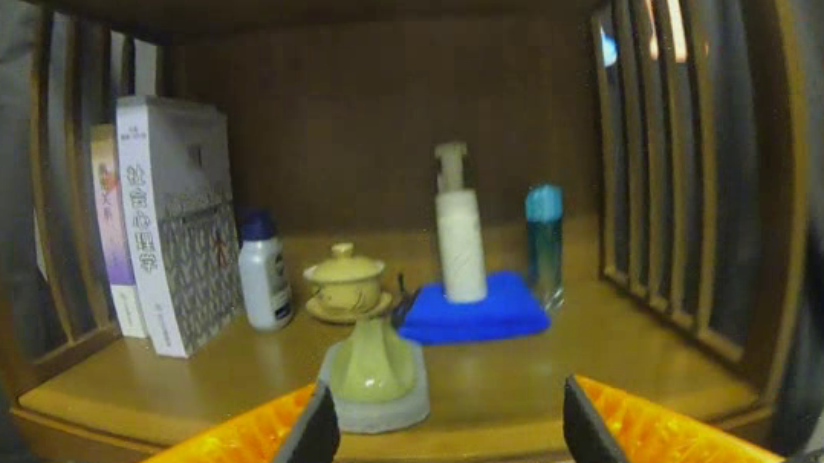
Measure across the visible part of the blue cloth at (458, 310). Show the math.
Actual size ≈ 12.1 cm
Edge pixels: (405, 317), (536, 300)
Size in the image = √((536 - 405)² + (317 - 300)²) = 132 px
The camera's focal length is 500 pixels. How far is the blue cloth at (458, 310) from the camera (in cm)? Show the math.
Depth = focal length · actual size / size in the image = 500 · 12.1 / 132 = 45.8 cm
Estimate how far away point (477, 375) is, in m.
0.348
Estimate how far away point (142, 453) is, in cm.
22.9
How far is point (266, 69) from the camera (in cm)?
56.5
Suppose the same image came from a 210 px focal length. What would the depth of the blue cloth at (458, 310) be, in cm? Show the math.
Depth = focal length · actual size / size in the image = 210 · 12.1 / 132 = 19.2 cm
